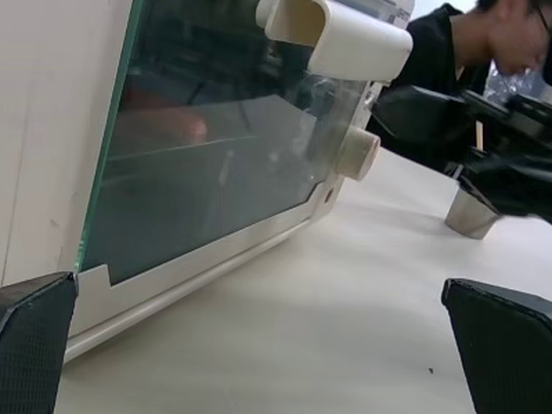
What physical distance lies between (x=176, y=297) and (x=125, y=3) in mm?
145

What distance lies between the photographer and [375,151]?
0.399 metres

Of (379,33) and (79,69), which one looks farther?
(379,33)

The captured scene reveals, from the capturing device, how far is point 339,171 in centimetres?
39.8

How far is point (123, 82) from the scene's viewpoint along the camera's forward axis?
0.516 feet

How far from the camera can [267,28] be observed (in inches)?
7.84

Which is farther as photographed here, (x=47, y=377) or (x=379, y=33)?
(x=379, y=33)

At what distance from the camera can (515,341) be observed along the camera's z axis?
3.23 inches

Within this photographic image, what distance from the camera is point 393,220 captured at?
53.3 cm

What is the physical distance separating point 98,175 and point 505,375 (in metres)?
0.124

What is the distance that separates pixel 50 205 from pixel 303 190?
205 mm

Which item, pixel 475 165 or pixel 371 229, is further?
pixel 371 229

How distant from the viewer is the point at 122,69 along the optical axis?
0.504ft

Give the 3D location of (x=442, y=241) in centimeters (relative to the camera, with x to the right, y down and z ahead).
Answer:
(15.5, 3.4, 52.9)

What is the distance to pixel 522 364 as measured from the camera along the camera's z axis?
0.261 feet

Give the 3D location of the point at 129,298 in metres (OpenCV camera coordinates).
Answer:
(-0.060, 0.037, 0.216)

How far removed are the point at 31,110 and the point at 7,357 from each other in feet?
0.365

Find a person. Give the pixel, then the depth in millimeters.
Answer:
(500, 10), 1013 millimeters
